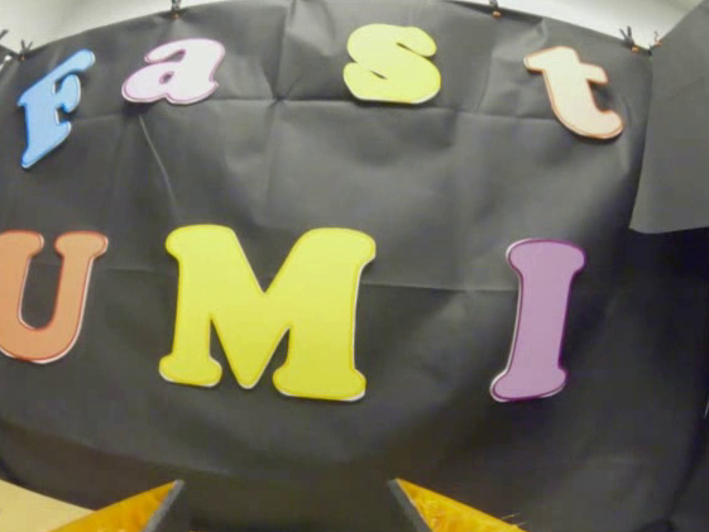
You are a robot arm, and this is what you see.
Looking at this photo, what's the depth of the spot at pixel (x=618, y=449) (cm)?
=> roughly 61 cm
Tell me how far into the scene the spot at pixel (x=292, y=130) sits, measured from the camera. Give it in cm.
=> roughly 73 cm
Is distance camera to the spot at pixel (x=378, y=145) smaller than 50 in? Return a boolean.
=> true
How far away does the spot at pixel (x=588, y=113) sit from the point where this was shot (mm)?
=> roughly 730 mm
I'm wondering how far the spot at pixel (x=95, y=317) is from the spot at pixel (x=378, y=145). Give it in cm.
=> roughly 63 cm
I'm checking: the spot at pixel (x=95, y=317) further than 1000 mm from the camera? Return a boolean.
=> false
